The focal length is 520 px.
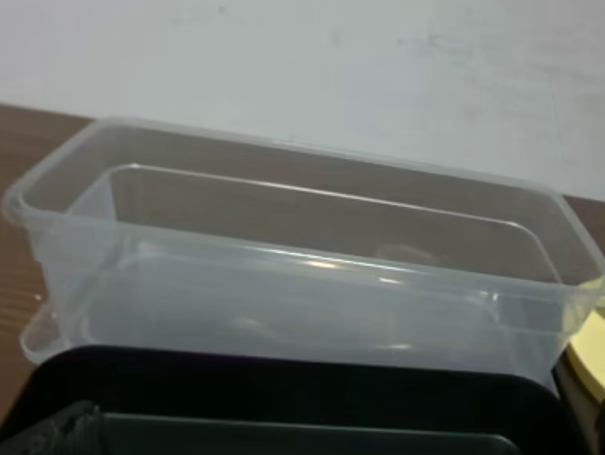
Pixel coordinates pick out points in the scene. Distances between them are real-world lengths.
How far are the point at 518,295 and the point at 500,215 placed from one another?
0.12 meters

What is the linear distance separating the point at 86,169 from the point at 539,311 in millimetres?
277

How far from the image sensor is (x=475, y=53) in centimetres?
53.5

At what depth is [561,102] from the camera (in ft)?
1.80

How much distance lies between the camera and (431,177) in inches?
14.00

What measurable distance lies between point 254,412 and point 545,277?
19.9cm

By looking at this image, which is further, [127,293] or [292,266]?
[127,293]

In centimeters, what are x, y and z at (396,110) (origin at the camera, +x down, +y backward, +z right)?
(-13.1, -57.6, 10.6)

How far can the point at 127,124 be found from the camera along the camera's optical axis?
1.151ft

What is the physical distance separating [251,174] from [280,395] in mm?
157

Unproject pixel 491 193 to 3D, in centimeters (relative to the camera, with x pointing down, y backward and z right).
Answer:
(-2.4, -35.4, 13.3)

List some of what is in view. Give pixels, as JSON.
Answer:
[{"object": "clear tub", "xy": [299, 258]}]

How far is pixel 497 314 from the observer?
10.11 inches

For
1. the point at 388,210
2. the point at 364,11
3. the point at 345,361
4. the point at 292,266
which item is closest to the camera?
the point at 292,266

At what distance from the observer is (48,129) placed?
587 mm

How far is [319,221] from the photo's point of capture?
0.38 metres

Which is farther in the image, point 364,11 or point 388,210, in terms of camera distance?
point 364,11

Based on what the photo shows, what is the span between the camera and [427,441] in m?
0.28
